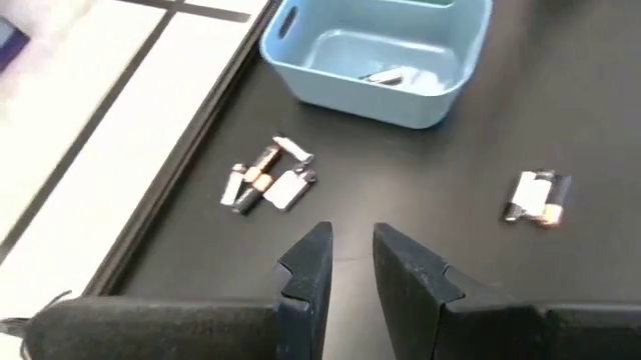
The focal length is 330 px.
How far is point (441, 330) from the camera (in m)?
0.058
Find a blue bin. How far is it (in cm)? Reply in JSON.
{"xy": [335, 40], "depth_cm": 41.8}
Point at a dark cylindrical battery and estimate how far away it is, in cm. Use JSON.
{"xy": [553, 213], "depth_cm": 28.7}
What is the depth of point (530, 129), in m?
0.334
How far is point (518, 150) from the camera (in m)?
0.328
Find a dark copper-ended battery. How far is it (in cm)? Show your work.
Location: (247, 200)
Opposite edges: (237, 212), (270, 176)
Apparent span = √((270 − 237)² + (212 − 176)²) = 49 px
Real span ≈ 5.1 cm
Distance = focal length × real span / apparent span = 330 × 5.1 / 49 = 34.3 cm
